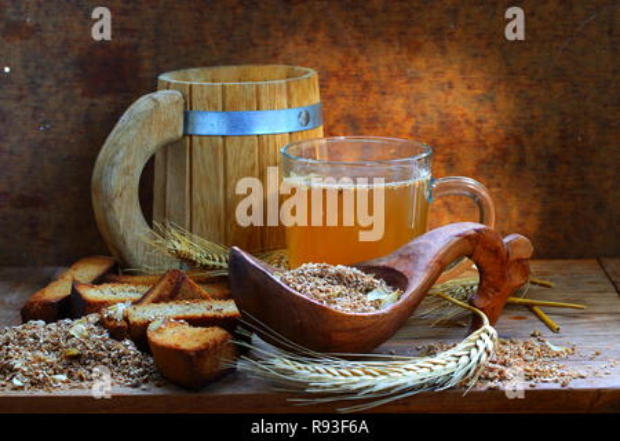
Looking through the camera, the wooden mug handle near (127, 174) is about 118 centimeters away.
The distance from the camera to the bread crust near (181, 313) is 108 centimeters.
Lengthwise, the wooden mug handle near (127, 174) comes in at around 14 centimeters.
